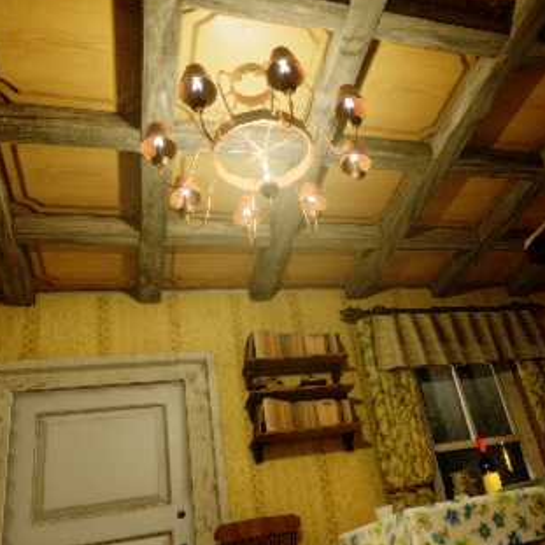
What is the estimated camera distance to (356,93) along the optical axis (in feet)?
7.98

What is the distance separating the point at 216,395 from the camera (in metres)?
4.08

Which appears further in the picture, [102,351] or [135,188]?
[102,351]

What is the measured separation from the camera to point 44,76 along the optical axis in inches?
111

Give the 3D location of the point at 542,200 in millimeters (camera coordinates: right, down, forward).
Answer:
(2088, -551, 4103)

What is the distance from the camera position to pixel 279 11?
2.49 metres

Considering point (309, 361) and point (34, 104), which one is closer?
point (34, 104)

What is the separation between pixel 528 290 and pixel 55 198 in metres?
4.10

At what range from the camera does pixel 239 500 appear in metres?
3.76

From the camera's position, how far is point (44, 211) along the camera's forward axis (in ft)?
11.8

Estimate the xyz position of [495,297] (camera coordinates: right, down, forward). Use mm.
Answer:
(2165, 242, 5159)

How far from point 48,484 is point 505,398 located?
3.55m

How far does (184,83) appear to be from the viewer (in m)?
2.38

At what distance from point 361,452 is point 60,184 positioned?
2.69 meters

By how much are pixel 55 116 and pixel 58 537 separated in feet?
8.00

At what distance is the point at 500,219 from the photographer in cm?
404

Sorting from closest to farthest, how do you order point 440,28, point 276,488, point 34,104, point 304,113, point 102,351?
point 440,28
point 34,104
point 304,113
point 276,488
point 102,351

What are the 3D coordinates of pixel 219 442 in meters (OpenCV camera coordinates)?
(-0.34, 1.18, 3.90)

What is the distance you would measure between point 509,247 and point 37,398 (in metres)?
3.68

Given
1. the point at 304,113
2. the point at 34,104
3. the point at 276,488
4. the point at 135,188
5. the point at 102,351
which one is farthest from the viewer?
the point at 102,351

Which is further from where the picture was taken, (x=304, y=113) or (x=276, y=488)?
(x=276, y=488)

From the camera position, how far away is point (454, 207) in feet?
13.3

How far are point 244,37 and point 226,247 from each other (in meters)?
1.71
